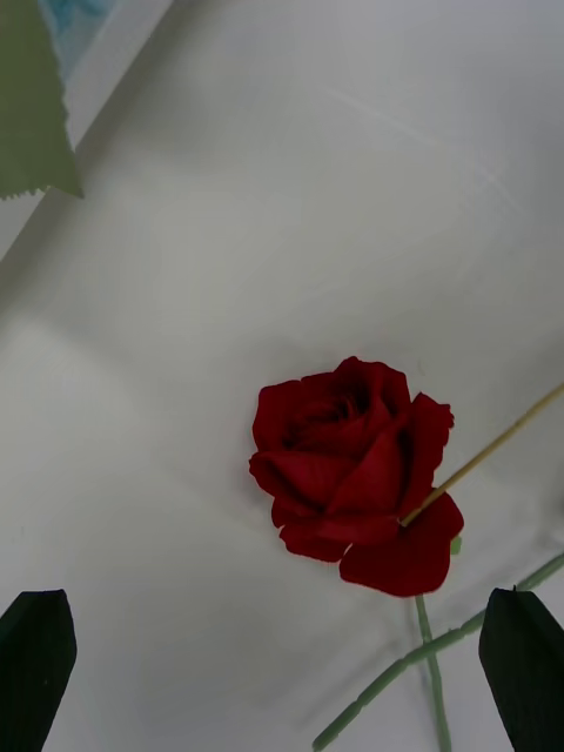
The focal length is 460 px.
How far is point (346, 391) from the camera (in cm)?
18.8
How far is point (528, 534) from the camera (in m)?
0.248
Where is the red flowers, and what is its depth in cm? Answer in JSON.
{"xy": [353, 469], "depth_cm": 15.5}
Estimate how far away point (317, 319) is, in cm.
21.4
